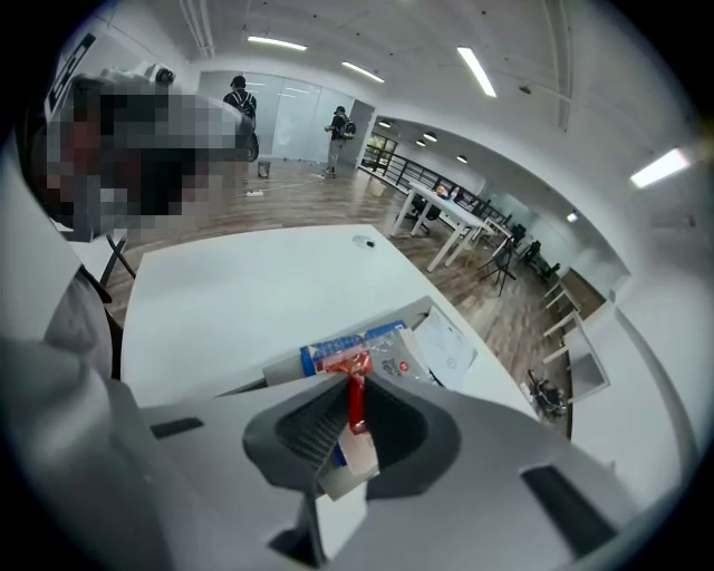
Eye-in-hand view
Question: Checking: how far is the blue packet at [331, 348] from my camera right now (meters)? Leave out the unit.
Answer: 0.142

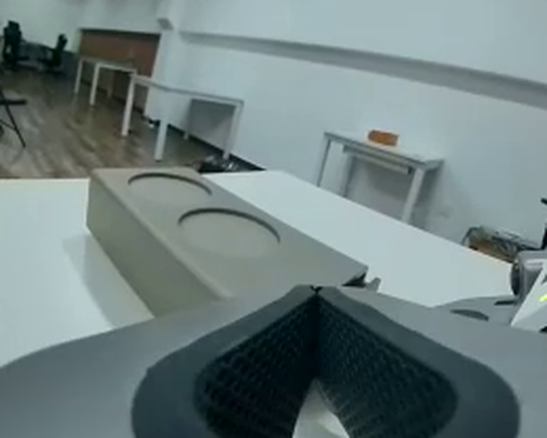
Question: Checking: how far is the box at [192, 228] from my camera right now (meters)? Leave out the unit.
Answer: 0.240

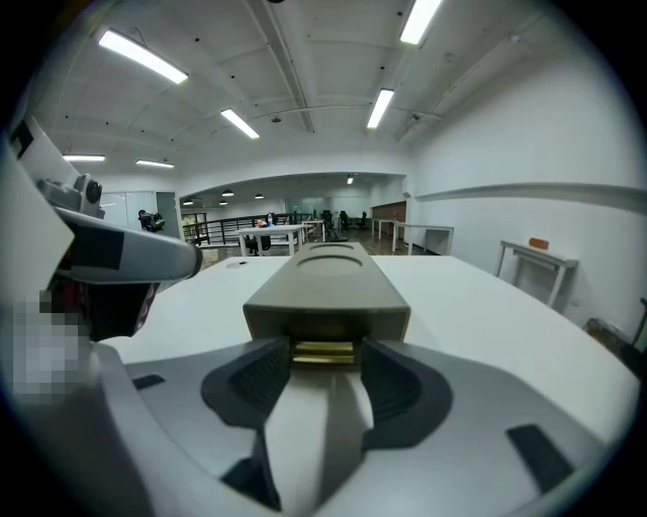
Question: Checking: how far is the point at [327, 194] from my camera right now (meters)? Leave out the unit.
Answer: 5.787

